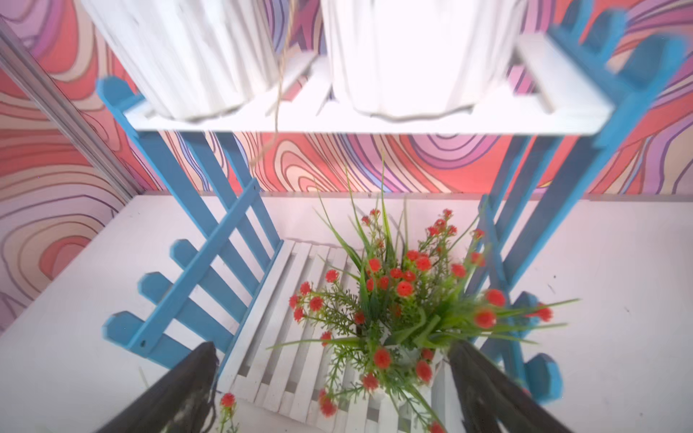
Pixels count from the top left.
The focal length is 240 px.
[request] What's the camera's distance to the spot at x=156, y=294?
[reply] I'd say 22.9 cm.
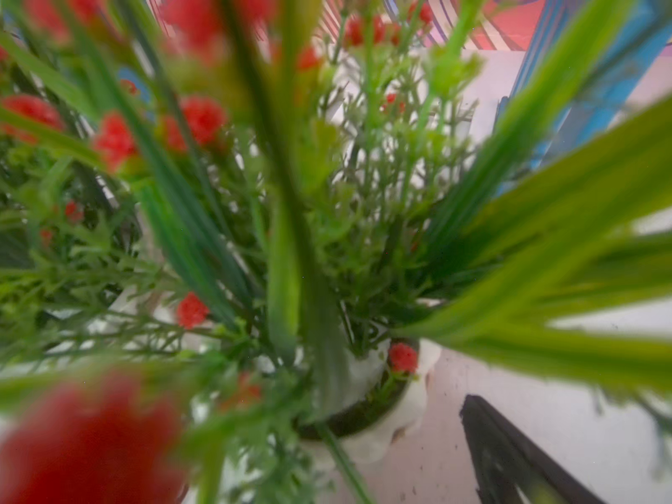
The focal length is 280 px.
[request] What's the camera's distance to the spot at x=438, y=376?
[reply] I'd say 16.5 cm.
